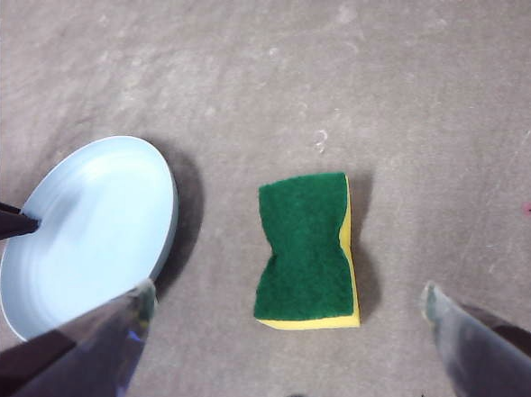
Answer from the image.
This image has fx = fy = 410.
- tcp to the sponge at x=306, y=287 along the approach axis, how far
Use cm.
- 10.6 cm in the pointing direction.
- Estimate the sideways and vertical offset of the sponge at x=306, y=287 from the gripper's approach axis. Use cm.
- The in-plane displacement from the gripper axis to the sponge at x=306, y=287 amounts to 1.0 cm to the right and 6.2 cm down.
